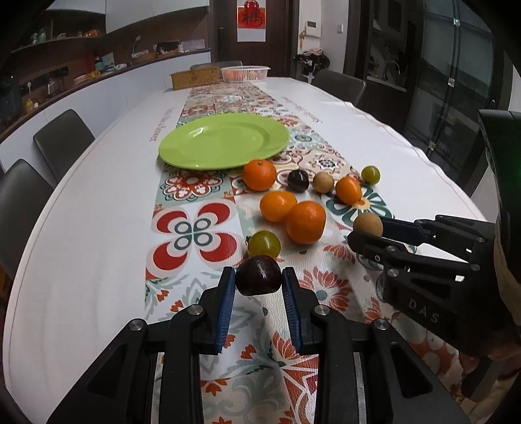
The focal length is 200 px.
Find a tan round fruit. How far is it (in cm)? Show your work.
Location: (322, 181)
Edge pixels: (314, 177), (332, 189)
Size in pixels = √((332 − 314)² + (189 − 177)²) = 22 px
Actual size ≈ 2.5 cm
Depth = focal length × actual size / size in pixels = 200 × 2.5 / 22 = 22.7 cm
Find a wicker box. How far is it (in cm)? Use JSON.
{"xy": [208, 75], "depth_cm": 79.7}
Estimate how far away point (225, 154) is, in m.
0.289
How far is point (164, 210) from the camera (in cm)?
21.8
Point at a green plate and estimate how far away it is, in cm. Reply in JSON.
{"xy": [228, 140], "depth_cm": 32.3}
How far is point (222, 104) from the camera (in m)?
0.513
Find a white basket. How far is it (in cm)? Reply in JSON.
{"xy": [234, 74], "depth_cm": 80.2}
